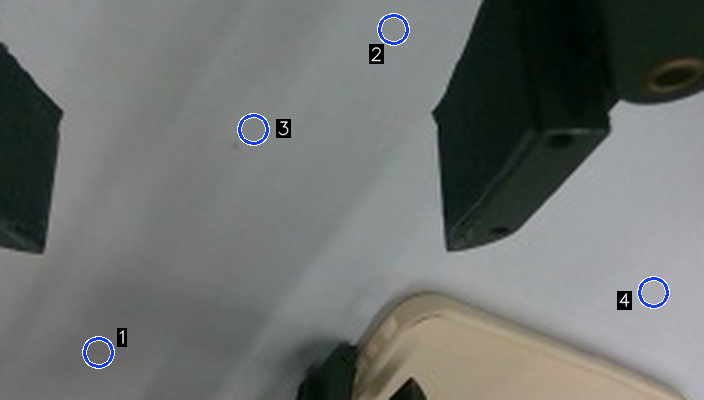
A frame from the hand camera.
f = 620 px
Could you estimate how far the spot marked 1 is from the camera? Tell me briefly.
Maybe 8.1 inches.
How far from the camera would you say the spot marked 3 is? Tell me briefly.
Roughly 7.2 inches.
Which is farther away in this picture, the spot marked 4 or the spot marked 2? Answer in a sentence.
The farther one is the spot marked 4.
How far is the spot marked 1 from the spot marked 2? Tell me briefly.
About 5.7 inches apart.
